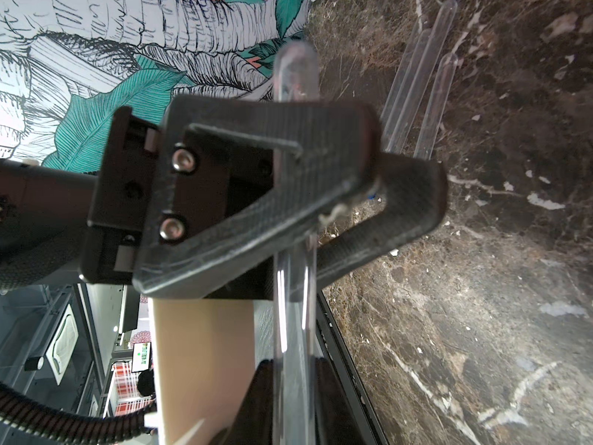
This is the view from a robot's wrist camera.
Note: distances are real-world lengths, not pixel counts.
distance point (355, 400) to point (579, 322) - 0.230 metres
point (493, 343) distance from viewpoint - 0.180 metres
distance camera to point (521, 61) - 0.181 metres
